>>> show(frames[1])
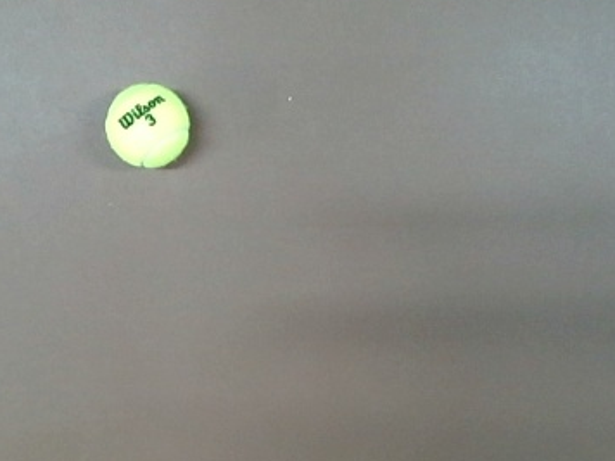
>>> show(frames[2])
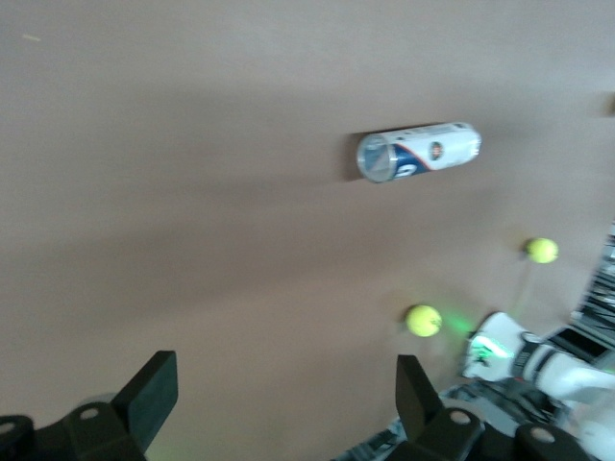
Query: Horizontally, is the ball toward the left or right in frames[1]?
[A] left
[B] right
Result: [A]
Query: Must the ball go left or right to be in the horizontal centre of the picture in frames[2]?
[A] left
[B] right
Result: [A]
